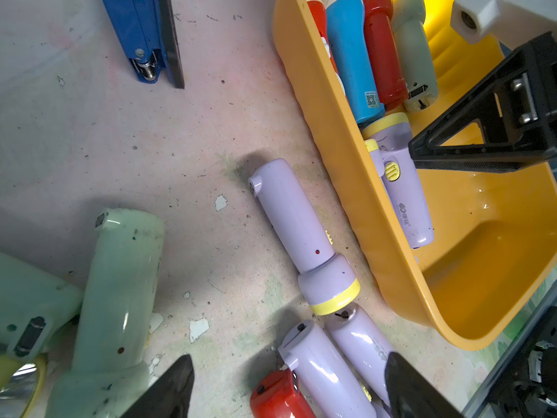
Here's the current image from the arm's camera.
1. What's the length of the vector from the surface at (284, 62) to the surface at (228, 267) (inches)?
7.2 inches
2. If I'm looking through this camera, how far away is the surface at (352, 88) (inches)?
8.7 inches
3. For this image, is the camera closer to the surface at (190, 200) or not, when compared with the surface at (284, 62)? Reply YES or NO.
YES
